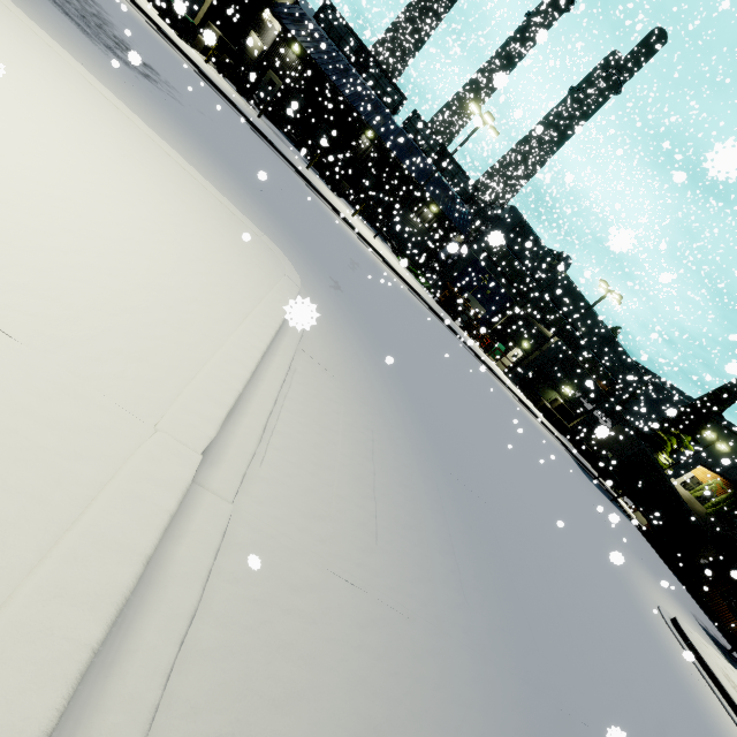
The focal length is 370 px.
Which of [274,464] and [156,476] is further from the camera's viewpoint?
[274,464]

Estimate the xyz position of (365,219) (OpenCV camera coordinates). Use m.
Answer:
(-0.26, -13.70, 33.84)

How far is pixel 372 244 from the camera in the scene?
70.9 ft

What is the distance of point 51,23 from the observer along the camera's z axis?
6.93 metres

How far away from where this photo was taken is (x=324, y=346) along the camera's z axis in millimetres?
6055

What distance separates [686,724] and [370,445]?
8.12 m

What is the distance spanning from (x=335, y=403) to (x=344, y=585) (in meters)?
2.39

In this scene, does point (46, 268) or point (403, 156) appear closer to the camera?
point (46, 268)

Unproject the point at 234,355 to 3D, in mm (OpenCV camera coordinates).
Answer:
(-1242, -123, 3410)

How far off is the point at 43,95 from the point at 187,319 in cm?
345

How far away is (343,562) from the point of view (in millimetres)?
3092

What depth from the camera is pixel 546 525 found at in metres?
8.83

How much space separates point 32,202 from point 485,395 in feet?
51.0

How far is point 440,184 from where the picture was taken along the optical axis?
3650 centimetres

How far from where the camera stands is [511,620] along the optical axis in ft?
14.9

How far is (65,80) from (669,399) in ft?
242

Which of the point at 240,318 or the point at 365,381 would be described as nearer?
the point at 240,318

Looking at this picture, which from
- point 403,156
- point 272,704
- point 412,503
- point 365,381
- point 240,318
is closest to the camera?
point 272,704

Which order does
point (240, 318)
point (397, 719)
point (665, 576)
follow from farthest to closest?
1. point (665, 576)
2. point (240, 318)
3. point (397, 719)

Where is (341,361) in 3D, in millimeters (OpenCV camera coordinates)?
(-454, -125, 6176)

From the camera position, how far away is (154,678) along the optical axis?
1651 mm

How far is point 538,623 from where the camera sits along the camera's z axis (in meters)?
4.98

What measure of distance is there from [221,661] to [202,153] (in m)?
9.80
